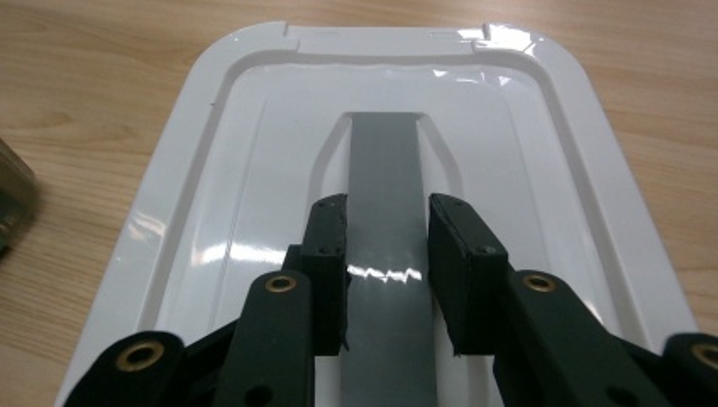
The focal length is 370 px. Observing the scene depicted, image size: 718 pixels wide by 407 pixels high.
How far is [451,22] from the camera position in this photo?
0.215 m

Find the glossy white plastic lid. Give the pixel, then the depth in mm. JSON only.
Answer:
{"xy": [210, 195], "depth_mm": 150}

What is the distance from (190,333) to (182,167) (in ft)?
0.239

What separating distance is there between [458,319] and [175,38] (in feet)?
0.722

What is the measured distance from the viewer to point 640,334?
11.5 centimetres

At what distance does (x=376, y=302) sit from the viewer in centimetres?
9.4

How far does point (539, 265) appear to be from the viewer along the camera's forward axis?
0.130 m

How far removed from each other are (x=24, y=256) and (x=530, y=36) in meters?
0.256

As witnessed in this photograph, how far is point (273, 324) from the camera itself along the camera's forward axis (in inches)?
2.37

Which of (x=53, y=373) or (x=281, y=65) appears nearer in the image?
(x=53, y=373)

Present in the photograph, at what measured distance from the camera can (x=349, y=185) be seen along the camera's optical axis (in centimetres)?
12.6

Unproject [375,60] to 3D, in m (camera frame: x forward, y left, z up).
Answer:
(0.195, -0.010, 0.077)

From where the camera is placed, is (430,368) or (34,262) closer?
(430,368)

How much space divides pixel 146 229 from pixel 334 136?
3.37 inches

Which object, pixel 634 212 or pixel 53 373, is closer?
pixel 53 373

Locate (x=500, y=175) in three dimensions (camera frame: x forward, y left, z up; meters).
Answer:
(0.154, -0.060, 0.012)

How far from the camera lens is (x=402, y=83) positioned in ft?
0.611

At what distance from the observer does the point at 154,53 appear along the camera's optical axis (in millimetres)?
204
